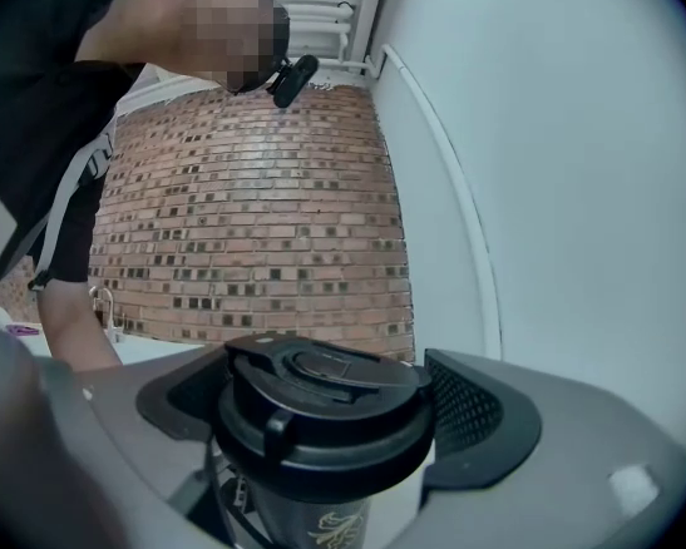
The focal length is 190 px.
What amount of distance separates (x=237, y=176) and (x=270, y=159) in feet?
0.580

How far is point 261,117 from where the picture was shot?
0.810m

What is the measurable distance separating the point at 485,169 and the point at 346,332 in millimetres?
692

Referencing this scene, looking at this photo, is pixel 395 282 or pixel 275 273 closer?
pixel 275 273

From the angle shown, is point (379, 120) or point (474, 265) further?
point (379, 120)

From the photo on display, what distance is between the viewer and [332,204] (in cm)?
79.7

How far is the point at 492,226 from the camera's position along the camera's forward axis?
39.7 cm

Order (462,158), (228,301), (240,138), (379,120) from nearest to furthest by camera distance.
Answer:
(462,158)
(228,301)
(240,138)
(379,120)

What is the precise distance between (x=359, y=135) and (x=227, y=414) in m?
1.174

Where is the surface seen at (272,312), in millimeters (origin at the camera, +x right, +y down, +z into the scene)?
(-265, 149, 690)

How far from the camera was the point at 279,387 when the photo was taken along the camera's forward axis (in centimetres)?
7.3

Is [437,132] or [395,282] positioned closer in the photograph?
[437,132]

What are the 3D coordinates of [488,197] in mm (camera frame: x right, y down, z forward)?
(368, -184, 392)

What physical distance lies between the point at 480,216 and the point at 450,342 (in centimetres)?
38.9

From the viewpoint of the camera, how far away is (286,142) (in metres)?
0.808

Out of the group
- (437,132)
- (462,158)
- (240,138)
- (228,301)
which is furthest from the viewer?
(240,138)

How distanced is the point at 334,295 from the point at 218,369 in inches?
26.21

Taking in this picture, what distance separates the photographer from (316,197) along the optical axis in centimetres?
78.9

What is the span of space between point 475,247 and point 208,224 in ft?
3.148

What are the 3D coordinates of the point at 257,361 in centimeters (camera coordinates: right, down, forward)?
(-4.2, 4.5, 8.7)

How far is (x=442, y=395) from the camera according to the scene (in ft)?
0.270

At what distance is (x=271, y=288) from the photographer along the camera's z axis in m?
0.701

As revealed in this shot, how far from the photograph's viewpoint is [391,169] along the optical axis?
887 mm
